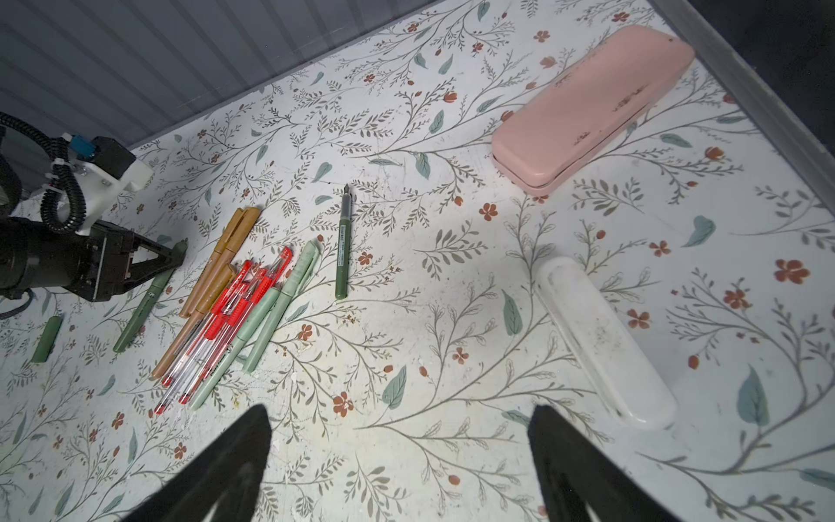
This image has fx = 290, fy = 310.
[request] I need to know whether the dark green pen near <343, 247> is less than 9.8 centimeters from the hand's fingertips.
[reply] no
[request] What is the separation between the fingertips and the pink case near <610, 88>? Answer in cm.
[reply] roughly 29 centimeters
